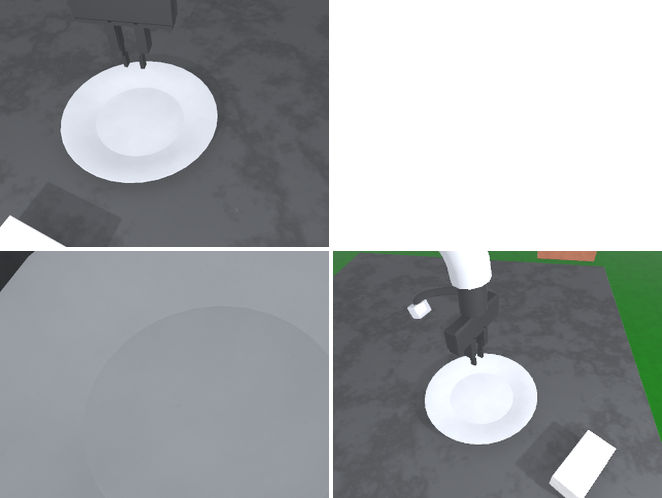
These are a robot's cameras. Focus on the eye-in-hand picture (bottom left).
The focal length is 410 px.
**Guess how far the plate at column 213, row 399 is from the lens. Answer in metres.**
0.215 m

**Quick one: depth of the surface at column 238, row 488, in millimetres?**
231 mm

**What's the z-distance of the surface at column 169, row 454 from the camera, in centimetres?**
22.6 cm

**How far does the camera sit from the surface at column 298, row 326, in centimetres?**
20.1 cm

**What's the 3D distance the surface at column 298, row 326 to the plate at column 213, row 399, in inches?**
2.2 in

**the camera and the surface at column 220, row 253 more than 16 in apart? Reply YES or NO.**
NO

